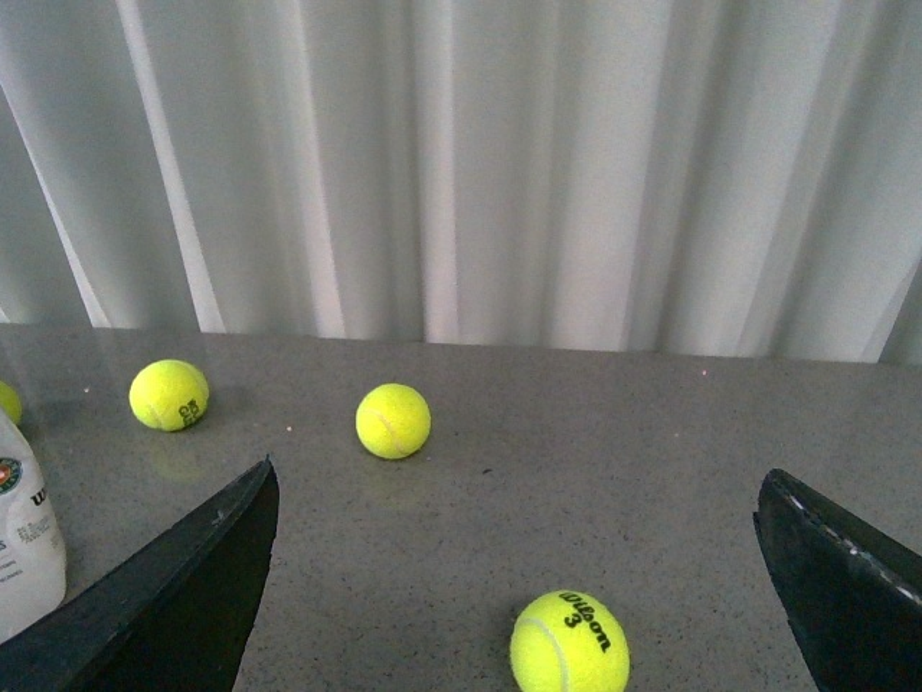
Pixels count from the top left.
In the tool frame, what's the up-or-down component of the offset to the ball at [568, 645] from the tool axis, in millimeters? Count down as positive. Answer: 214
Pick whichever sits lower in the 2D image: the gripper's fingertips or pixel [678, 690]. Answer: pixel [678, 690]
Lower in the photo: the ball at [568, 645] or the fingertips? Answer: the ball at [568, 645]
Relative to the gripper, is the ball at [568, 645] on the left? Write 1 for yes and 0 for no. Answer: 0
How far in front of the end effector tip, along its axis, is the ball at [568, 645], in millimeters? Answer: 108
